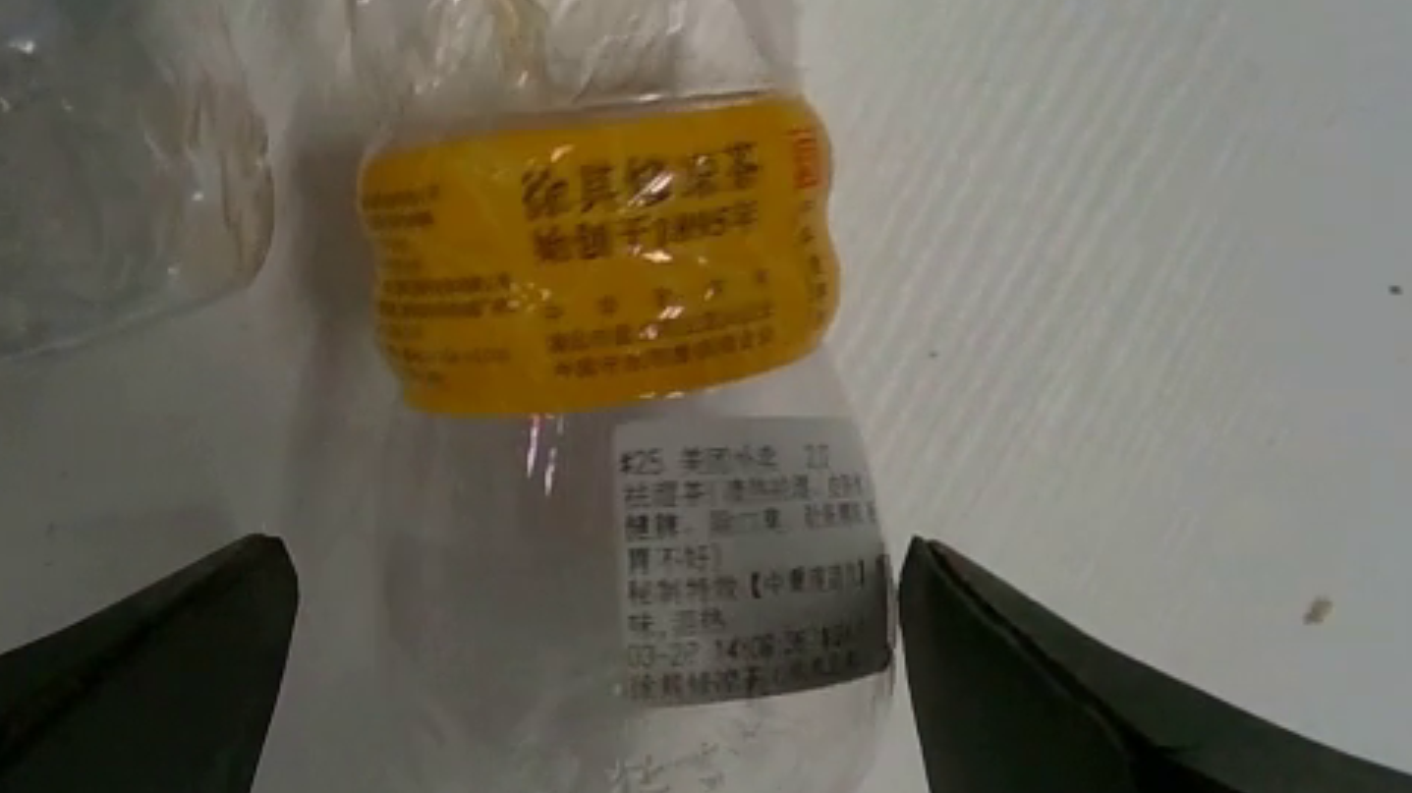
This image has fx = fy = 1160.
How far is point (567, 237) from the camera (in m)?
0.115
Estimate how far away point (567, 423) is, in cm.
12.1
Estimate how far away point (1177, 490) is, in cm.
21.7
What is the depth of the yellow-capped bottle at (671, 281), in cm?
13.1
